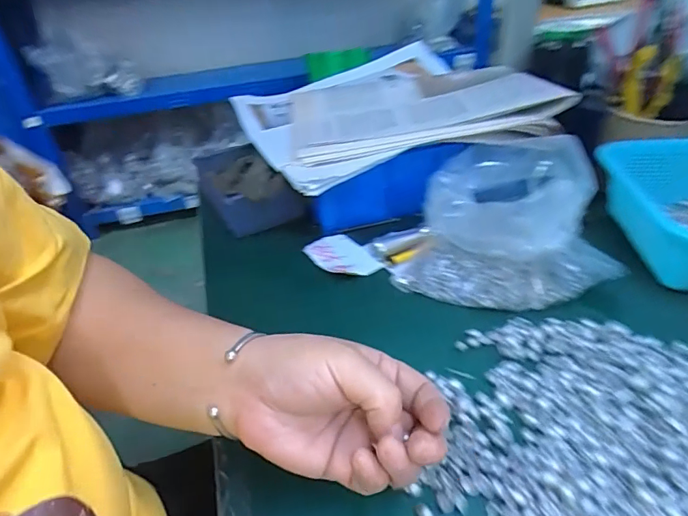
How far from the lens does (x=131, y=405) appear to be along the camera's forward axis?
251mm

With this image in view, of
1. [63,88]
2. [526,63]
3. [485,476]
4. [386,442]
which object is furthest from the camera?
[63,88]

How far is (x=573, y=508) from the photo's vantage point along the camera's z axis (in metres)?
0.235

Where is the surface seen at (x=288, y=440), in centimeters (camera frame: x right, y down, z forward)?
(-2.8, 9.4, 22.1)

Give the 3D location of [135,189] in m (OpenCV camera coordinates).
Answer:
(-1.055, -0.347, 2.175)

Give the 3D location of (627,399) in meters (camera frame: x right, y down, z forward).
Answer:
(0.184, 0.092, 0.280)

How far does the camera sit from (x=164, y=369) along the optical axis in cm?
24.8

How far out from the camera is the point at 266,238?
506 mm

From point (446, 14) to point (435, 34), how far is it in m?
0.088

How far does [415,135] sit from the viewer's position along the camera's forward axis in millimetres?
425

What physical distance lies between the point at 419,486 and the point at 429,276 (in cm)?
18.4

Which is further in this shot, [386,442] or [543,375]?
[543,375]

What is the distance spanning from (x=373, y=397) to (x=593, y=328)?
0.220 m

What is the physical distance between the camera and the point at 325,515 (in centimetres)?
24.6

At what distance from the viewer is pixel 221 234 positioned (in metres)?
0.526

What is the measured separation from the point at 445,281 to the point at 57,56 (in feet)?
7.539

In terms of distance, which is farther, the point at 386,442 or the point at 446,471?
the point at 446,471

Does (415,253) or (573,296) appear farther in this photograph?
(415,253)

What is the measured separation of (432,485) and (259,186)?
32.9cm

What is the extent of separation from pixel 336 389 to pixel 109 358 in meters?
0.146

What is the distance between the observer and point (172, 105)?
201.5 centimetres

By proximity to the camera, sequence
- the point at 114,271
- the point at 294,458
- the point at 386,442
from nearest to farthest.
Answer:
the point at 386,442
the point at 294,458
the point at 114,271

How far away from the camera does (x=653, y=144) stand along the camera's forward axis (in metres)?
0.446
